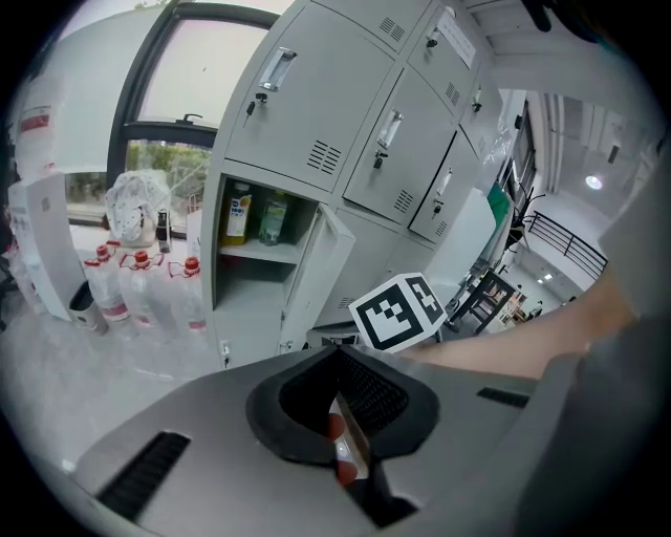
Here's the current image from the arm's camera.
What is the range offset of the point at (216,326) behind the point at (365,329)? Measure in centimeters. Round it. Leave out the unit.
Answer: 32
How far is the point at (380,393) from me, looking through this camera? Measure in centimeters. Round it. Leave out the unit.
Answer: 6
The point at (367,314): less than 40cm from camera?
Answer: yep
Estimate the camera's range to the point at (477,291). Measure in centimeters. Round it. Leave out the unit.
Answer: 139
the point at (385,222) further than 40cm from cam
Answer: yep
